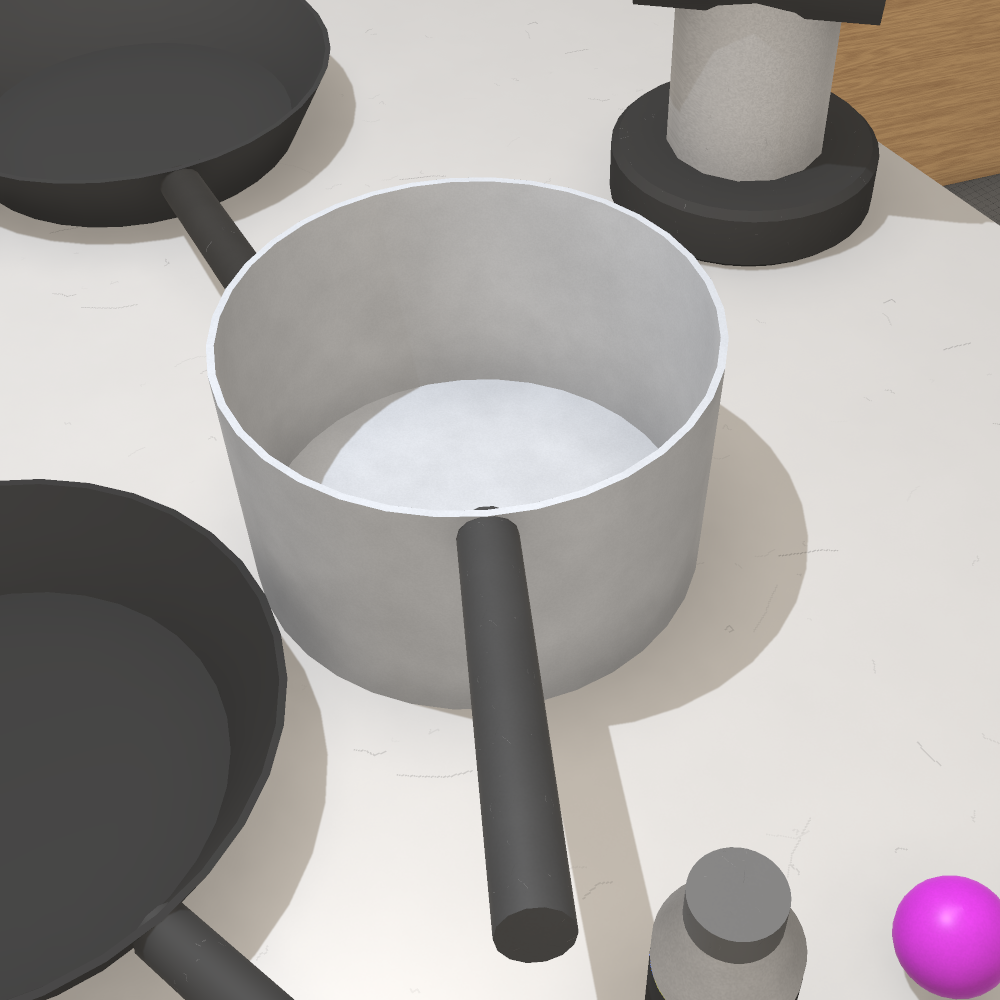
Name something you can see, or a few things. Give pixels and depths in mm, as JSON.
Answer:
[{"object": "pot", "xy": [472, 409], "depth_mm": 710}, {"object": "bottle", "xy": [728, 933], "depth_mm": 421}]

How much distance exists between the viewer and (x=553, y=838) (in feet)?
1.306

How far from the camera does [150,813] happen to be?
56.2 cm

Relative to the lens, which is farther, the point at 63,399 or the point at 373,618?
the point at 63,399

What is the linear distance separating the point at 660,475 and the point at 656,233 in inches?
5.13

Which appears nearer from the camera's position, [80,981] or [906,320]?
[80,981]

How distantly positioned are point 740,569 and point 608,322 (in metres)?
0.125

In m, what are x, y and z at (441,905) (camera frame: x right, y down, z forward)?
(-0.021, 0.145, 0.538)

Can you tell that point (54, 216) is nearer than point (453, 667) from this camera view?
No

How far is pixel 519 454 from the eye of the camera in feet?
2.259

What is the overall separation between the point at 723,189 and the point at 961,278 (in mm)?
131

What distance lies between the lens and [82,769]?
576 mm

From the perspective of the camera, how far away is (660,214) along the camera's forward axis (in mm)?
780

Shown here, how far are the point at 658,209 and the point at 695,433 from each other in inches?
10.49

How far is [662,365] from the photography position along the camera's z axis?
65.7 cm

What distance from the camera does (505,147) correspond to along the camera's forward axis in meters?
0.868

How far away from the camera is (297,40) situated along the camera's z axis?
0.901 metres

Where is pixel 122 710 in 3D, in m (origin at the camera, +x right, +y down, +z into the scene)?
(-0.149, 0.083, 0.595)
